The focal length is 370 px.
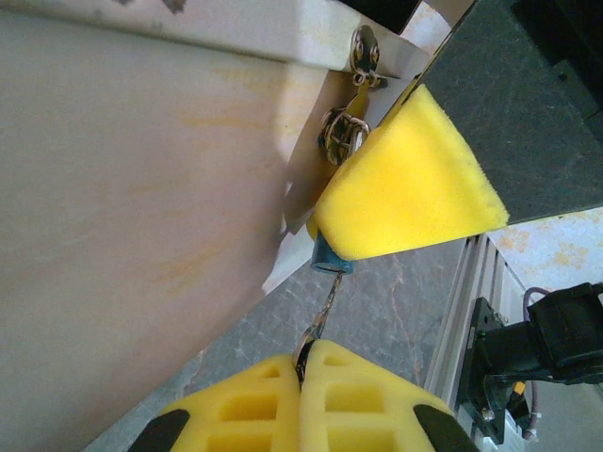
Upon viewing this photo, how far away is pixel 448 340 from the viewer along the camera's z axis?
1.388ft

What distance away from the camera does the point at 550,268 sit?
0.68 m

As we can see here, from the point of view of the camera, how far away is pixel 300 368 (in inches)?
3.12

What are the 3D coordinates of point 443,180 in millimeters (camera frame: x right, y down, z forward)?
(31, -10, 79)

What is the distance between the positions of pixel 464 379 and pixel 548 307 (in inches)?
4.75

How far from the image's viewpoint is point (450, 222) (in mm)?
81

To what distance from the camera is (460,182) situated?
0.257ft

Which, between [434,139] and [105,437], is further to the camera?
[105,437]

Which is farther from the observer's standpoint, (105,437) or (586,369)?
(586,369)

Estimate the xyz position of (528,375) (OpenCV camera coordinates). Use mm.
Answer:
(256, 164, 407)

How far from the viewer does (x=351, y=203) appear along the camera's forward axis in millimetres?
86

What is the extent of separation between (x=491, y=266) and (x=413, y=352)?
1.184 ft

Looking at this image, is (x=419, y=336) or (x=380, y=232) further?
(x=419, y=336)

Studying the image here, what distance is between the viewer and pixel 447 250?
21.38 inches

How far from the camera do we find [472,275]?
57.1 centimetres
